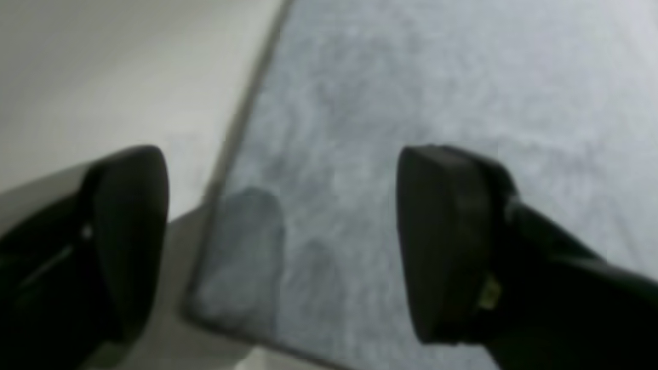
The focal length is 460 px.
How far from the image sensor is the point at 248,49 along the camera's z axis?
0.445ft

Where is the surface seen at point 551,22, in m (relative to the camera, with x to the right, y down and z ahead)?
(0.123, -0.091, 0.267)

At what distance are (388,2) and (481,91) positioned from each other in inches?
2.45

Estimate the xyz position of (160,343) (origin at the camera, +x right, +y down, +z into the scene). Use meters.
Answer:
(-0.041, 0.039, 0.110)

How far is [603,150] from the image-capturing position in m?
0.291

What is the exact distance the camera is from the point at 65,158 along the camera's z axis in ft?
0.327

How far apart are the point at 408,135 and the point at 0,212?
133 mm

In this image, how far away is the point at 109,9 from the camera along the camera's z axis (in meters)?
0.110

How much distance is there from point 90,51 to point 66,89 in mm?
11

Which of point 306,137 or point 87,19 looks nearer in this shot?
point 87,19

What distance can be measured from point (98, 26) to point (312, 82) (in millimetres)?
67

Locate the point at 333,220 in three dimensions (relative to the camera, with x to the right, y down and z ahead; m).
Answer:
(0.001, 0.011, 0.149)

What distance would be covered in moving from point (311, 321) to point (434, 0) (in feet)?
0.472

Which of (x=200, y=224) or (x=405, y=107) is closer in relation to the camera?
(x=200, y=224)

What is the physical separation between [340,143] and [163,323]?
0.260 feet

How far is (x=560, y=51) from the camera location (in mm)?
271

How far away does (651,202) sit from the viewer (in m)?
0.335

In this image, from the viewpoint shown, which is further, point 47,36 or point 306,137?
point 306,137

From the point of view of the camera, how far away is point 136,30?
0.114 meters

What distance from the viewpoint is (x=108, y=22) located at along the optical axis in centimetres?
10.9

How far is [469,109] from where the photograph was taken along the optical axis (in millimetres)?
206
